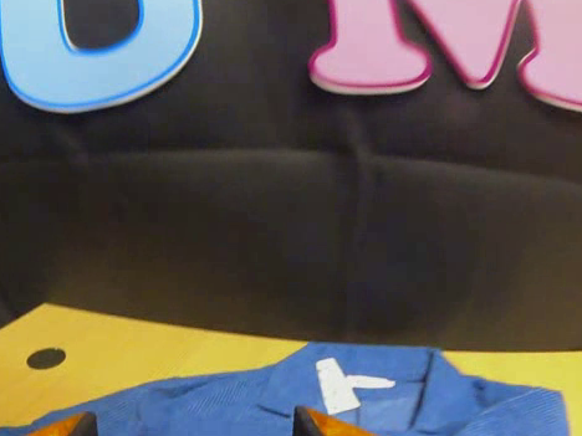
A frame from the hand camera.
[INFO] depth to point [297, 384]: 384 mm
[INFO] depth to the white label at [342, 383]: 384 mm
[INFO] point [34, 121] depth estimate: 433 mm
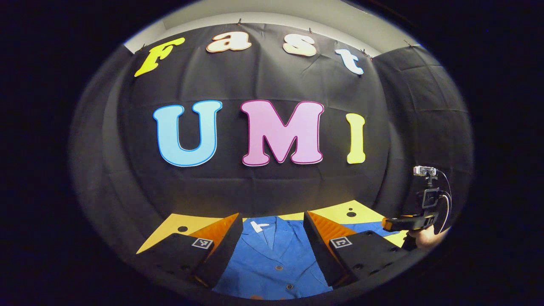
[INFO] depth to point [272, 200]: 611 mm
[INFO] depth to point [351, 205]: 649 mm
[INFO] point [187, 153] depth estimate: 495 mm
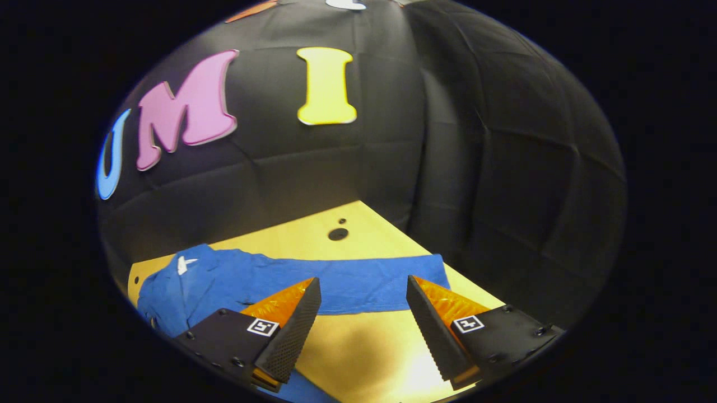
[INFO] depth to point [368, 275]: 298 mm
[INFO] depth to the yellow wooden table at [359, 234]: 415 mm
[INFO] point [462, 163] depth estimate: 528 mm
